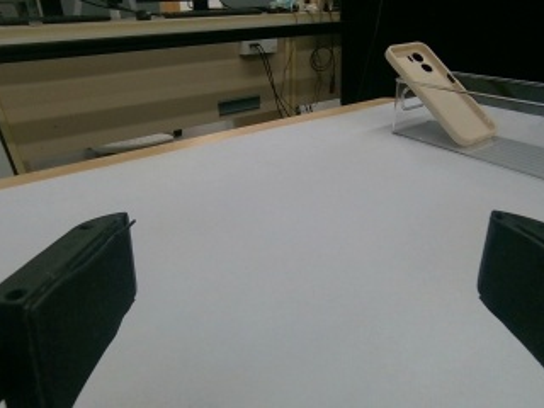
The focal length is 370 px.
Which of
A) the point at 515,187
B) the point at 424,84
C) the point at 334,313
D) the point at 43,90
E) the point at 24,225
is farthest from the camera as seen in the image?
the point at 43,90

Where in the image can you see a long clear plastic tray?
[532,157]

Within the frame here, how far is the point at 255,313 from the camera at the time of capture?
0.22m

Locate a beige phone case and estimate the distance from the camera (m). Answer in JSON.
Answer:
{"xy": [441, 92], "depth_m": 0.485}

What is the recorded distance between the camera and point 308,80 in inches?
70.28

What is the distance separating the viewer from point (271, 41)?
158.1 centimetres

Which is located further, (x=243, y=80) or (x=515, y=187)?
(x=243, y=80)

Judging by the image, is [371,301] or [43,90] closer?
[371,301]

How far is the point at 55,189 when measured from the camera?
0.38 m

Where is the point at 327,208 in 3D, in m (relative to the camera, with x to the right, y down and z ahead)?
(0.049, 0.004, 0.332)

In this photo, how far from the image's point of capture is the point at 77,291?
0.07 metres

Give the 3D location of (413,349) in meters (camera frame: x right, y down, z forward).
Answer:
(0.075, 0.077, 0.196)

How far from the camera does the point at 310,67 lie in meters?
1.75

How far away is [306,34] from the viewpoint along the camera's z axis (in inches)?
52.46

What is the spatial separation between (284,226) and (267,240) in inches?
0.97

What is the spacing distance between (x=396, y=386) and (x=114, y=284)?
152 mm

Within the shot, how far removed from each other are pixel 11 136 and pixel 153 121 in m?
0.49

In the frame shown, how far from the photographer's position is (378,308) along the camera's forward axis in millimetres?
223

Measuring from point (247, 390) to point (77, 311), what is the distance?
0.13m
